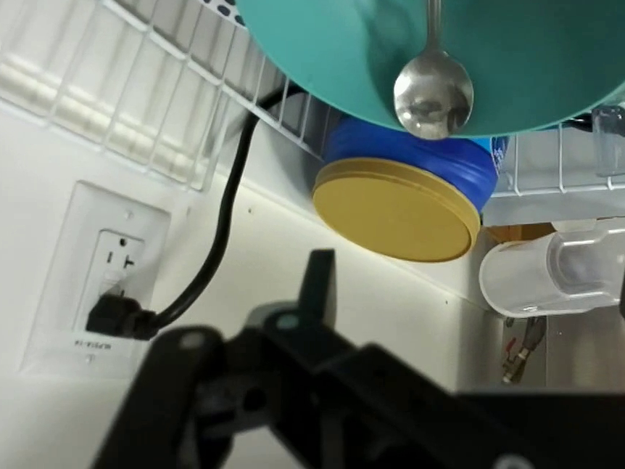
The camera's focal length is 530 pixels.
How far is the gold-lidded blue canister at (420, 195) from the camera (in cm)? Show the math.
Physical size ≈ 14.7 cm
Endpoints: (316, 178), (485, 206)
Apparent size = sqrt((485 - 316)^2 + (206 - 178)^2) = 171 px
Distance from the camera = focal length * physical size / apparent size = 530 * 14.7 / 171 = 45.6 cm
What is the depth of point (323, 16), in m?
0.260
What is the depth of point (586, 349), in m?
0.848
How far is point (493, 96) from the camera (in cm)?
28.7
